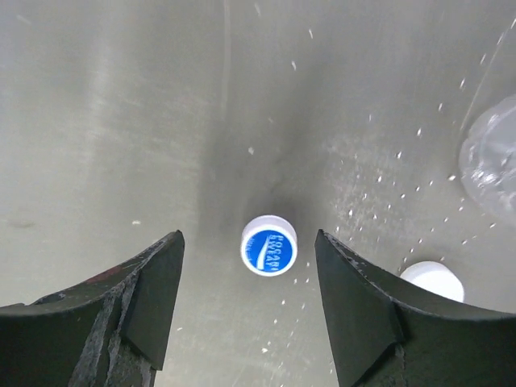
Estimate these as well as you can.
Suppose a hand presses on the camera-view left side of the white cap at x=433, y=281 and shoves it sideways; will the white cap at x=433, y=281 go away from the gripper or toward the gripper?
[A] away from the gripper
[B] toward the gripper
A
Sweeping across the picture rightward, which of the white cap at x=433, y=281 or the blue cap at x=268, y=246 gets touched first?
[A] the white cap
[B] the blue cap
B
